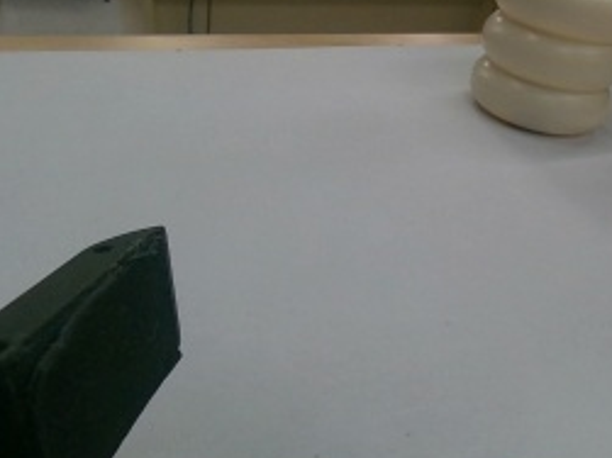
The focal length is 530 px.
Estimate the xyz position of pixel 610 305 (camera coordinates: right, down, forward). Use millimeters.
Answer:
(132, 33, 212)

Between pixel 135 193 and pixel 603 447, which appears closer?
pixel 603 447

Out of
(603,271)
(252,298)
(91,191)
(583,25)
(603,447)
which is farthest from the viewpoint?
(583,25)

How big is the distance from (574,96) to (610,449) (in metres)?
0.26

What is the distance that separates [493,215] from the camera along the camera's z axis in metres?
0.27

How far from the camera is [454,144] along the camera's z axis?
1.080 feet

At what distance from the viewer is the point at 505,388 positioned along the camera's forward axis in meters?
0.17

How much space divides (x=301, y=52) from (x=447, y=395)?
0.34 metres

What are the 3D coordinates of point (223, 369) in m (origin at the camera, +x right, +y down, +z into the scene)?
(-0.026, 0.046, 0.178)

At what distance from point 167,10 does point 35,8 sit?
1.69 metres

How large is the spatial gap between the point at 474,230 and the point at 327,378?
0.12 metres

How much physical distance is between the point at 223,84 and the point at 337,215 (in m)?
0.17

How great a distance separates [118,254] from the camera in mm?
82

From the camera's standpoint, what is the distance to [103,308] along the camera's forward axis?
0.07 m

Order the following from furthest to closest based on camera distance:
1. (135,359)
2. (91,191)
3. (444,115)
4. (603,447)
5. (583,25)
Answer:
(444,115), (583,25), (91,191), (603,447), (135,359)

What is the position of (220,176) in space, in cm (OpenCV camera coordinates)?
(-4.2, -2.6, 27.5)

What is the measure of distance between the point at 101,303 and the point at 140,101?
0.951 ft

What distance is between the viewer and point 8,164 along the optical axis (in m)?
0.27

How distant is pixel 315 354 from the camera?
18.4cm

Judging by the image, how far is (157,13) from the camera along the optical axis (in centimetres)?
149.8

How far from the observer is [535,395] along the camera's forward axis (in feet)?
0.57

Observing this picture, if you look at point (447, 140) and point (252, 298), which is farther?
point (447, 140)

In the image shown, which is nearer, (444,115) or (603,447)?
(603,447)
